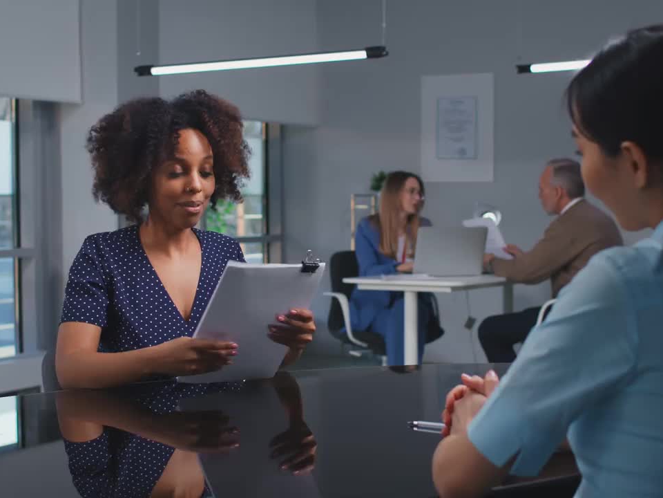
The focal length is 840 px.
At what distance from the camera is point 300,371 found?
6.90ft

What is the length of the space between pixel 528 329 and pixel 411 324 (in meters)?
0.73

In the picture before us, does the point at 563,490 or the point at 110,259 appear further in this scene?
the point at 110,259

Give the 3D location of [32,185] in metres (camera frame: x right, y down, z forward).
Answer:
(-2.10, -0.44, 5.84)

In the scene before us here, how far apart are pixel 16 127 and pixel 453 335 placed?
4.10 metres

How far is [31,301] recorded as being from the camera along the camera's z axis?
5915 mm

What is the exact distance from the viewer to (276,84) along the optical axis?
759 centimetres

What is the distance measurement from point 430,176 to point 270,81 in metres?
1.68

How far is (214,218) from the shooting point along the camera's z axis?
25.1ft

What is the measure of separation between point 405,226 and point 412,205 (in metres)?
0.17

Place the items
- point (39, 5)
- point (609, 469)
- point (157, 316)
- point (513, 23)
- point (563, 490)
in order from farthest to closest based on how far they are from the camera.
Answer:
point (513, 23)
point (39, 5)
point (157, 316)
point (563, 490)
point (609, 469)

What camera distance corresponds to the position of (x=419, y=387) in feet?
6.24

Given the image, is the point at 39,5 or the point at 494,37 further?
the point at 494,37

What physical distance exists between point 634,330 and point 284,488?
1.79ft

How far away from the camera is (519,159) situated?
282 inches

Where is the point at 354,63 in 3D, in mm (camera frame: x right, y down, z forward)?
(219, -1762, 7950)

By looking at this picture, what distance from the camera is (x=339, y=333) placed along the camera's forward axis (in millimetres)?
5951

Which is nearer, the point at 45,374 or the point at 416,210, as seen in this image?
the point at 45,374

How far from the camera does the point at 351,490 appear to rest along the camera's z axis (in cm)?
114

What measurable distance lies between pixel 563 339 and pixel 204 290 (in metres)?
1.47

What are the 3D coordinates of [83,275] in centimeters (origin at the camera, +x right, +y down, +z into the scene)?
(-61, 7, 204)

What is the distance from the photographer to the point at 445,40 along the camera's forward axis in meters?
7.49

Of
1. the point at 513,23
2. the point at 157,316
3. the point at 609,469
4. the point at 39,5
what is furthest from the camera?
the point at 513,23
